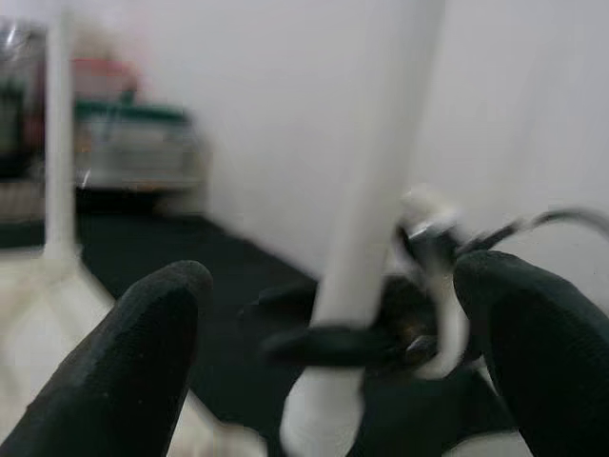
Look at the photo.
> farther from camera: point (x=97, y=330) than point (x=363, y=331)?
no
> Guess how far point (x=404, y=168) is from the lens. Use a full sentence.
The camera depth at point (x=404, y=168) is 0.199 m.
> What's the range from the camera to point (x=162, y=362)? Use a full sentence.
The range from the camera to point (x=162, y=362) is 0.073 m.
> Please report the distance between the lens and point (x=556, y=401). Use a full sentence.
Measured from the camera, point (x=556, y=401) is 0.067 m away.
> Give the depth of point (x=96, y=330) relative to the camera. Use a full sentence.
Point (x=96, y=330) has a depth from the camera of 0.068 m.
